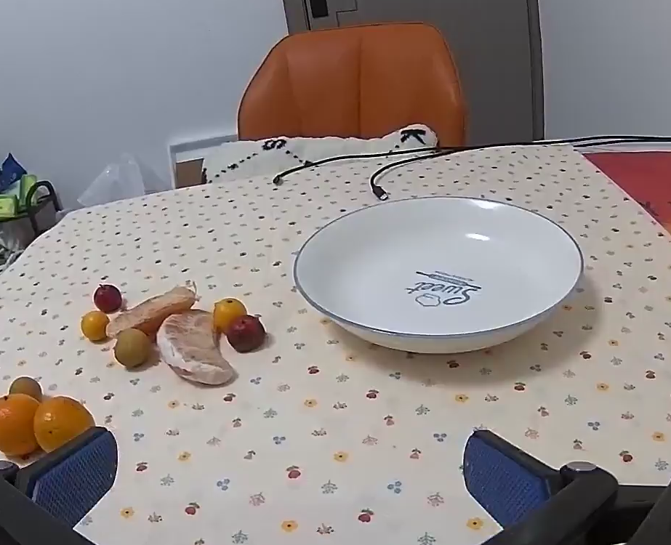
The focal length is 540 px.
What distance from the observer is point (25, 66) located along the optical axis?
1.732 meters

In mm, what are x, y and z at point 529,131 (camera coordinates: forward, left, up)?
(1940, -745, 542)

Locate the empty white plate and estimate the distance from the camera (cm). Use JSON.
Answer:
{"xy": [440, 274], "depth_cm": 42.7}

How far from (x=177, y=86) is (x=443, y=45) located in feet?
3.846

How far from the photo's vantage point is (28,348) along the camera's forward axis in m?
0.413

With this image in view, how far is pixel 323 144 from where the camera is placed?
1.054m

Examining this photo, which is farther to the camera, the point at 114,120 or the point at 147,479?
the point at 114,120

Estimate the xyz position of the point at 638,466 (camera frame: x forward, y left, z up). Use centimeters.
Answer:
(24.4, -16.4, -10.0)

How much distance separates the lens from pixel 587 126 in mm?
1565

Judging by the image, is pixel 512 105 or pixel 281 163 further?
pixel 512 105

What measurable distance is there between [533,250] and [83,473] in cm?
37.9

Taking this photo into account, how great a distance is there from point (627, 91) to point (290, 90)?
0.915m

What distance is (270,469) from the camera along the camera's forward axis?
278 mm

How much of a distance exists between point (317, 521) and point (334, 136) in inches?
38.65

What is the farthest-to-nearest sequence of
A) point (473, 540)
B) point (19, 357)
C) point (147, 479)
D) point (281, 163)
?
point (281, 163) → point (19, 357) → point (147, 479) → point (473, 540)

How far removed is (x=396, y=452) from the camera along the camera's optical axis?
0.922 ft

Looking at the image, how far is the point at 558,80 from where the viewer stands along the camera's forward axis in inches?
67.14

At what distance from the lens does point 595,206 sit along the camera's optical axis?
0.526m
